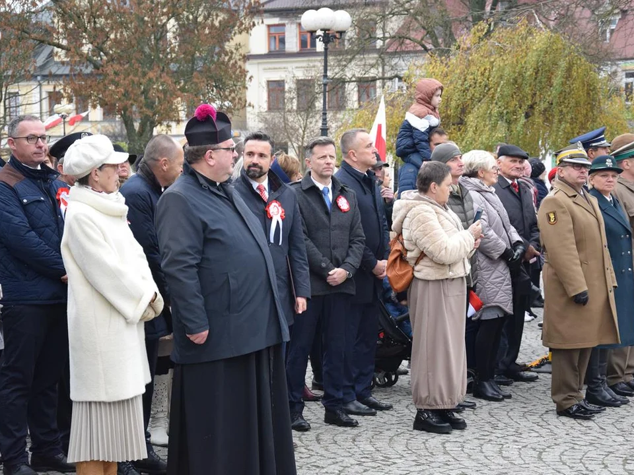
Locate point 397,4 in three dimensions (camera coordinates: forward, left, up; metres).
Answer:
(29.79, -2.67, 7.67)

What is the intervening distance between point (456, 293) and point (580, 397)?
1.54 m

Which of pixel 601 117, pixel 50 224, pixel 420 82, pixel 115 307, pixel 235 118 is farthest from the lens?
pixel 235 118

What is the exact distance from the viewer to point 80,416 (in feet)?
16.0

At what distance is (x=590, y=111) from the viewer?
860 inches

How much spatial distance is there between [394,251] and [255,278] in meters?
2.37

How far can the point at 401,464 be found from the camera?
6.06 meters

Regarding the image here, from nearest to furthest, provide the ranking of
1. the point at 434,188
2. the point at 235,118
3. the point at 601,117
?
the point at 434,188, the point at 601,117, the point at 235,118

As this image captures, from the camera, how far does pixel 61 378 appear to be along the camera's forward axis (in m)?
6.18

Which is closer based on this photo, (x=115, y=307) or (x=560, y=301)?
(x=115, y=307)

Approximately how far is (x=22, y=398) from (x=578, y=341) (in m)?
4.34

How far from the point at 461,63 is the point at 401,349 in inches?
632

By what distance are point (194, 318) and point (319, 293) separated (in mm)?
2433

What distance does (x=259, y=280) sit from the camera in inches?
195

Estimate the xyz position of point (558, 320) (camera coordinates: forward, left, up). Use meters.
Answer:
(7.44, -1.99, -0.68)

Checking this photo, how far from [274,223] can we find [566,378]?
2.88 metres

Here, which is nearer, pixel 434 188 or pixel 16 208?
pixel 16 208

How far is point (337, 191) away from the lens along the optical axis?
7.30 metres

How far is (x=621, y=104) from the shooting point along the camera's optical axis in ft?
78.2

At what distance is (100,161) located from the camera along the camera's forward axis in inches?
199

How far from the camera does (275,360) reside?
5219 millimetres

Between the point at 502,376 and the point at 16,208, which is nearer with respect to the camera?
the point at 16,208

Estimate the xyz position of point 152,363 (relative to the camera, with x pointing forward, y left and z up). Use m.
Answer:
(5.90, 1.07, -0.83)
